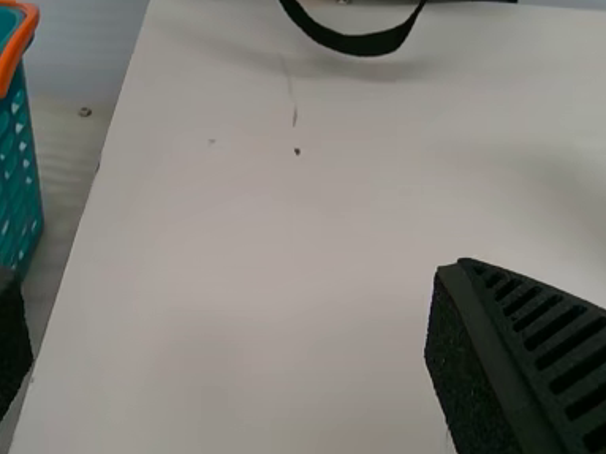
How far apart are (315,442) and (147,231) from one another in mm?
154

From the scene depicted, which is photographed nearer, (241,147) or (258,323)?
(258,323)

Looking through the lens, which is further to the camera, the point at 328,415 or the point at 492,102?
the point at 492,102

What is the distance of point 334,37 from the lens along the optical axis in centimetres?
42.5

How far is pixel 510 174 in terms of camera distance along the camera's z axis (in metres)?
0.42

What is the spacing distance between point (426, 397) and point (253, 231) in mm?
134

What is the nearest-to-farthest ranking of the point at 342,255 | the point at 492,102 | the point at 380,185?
1. the point at 342,255
2. the point at 380,185
3. the point at 492,102

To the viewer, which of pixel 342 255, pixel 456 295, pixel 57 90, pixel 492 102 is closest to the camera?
pixel 456 295

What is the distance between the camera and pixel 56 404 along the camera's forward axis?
28.4cm

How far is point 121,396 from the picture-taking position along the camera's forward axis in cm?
29.0

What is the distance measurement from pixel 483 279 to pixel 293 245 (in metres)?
0.25

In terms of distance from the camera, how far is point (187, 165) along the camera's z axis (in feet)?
1.30

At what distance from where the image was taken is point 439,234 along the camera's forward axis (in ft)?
1.24

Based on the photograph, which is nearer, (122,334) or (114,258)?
(122,334)

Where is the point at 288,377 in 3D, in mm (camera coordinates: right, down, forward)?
(-7, 74, 306)

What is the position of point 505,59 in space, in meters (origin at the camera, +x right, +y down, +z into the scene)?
(0.166, -0.138, 0.513)

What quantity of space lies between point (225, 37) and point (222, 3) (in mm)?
53

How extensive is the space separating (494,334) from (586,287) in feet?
0.97

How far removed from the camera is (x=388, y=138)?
1.420 ft

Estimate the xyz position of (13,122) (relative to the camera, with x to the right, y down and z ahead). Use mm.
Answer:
(-195, -70, 404)

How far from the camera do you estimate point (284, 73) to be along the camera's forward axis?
1.545 feet

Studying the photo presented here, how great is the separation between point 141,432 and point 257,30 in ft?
1.13

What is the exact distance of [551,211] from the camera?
40.1 cm
